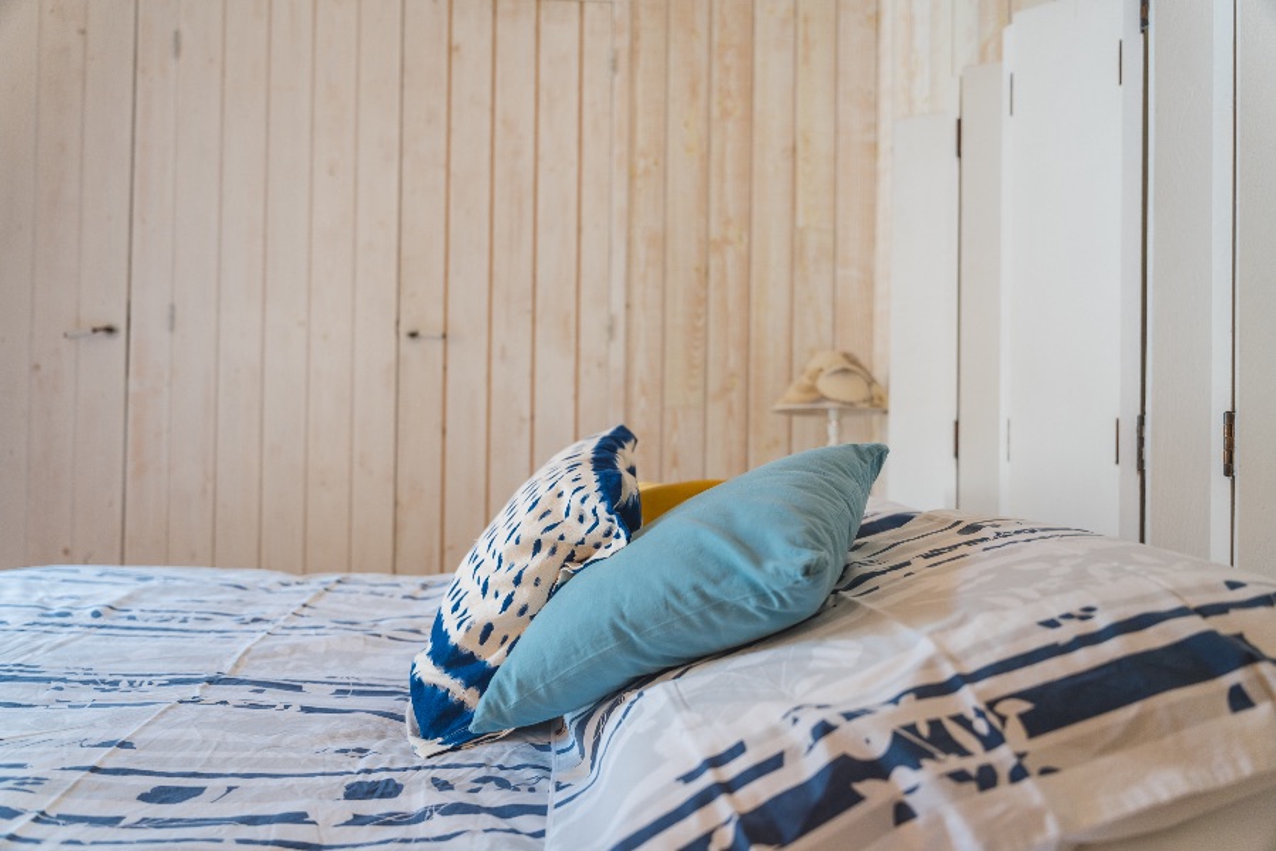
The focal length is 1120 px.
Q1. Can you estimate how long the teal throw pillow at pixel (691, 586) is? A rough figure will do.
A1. Roughly 0.42 m.

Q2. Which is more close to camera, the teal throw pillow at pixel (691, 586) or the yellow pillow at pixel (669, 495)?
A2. The teal throw pillow.

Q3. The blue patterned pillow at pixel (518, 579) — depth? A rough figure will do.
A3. Roughly 1.11 m.

